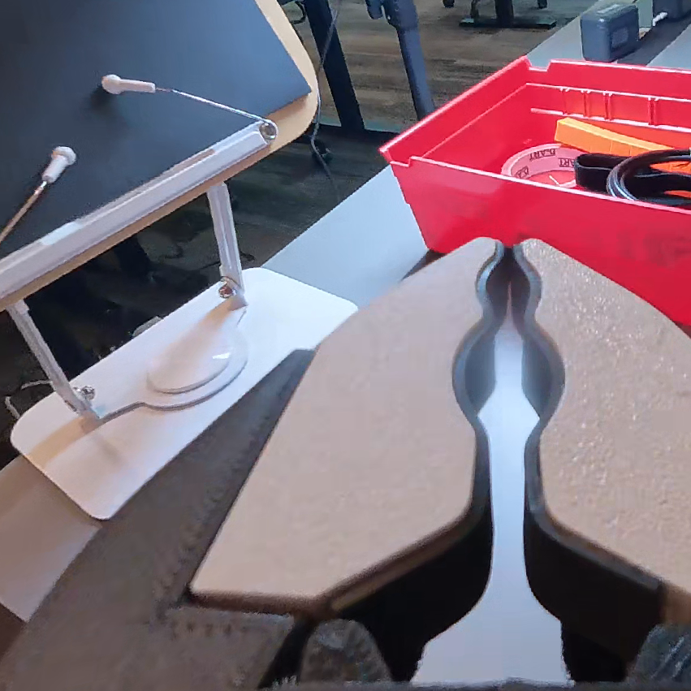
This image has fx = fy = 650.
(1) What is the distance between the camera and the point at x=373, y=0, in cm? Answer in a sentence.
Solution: The point at x=373, y=0 appears at a camera distance of 72.4cm.
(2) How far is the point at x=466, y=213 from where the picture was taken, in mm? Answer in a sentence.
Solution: Relative to the camera, the point at x=466, y=213 sits at a depth of 503mm.
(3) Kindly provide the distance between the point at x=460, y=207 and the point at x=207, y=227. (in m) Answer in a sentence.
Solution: In the real scene, the point at x=460, y=207 and the point at x=207, y=227 are separated by 1.934m, point to point.
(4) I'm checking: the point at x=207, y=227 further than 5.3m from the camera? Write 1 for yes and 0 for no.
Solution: 0
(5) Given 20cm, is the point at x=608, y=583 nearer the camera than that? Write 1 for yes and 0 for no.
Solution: 1
